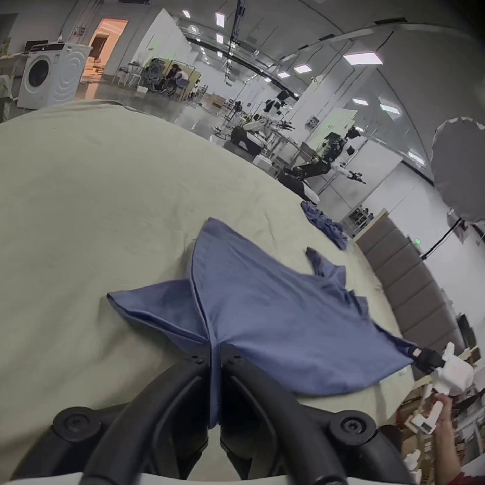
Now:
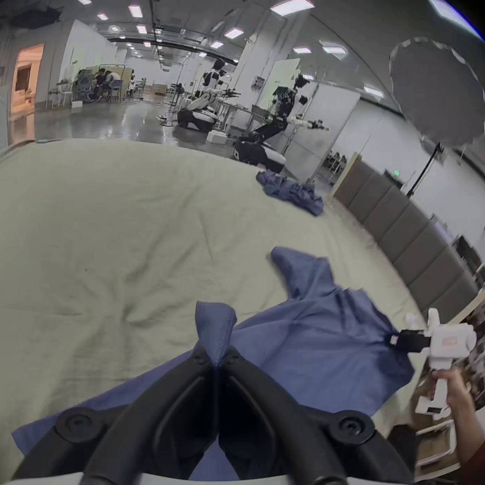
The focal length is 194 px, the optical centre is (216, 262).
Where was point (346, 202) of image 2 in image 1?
[365, 250]
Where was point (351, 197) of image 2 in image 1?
[370, 247]
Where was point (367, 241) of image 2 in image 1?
[376, 285]
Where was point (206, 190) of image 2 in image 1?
[269, 199]
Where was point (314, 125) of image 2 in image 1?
[353, 176]
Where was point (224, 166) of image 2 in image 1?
[278, 186]
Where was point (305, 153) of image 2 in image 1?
[339, 199]
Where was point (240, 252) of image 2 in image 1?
[290, 247]
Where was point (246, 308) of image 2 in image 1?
hidden
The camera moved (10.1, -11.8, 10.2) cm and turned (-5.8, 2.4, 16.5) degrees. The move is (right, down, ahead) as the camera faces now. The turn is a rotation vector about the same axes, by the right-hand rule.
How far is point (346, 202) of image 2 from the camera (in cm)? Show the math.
Same point in image 1: (365, 250)
Lens distortion: too large to triangulate
Depth by eye ≈ 106.7 cm
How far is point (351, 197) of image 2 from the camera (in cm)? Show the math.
Same point in image 1: (370, 247)
Lens distortion: too large to triangulate
Depth by eye ≈ 103.3 cm
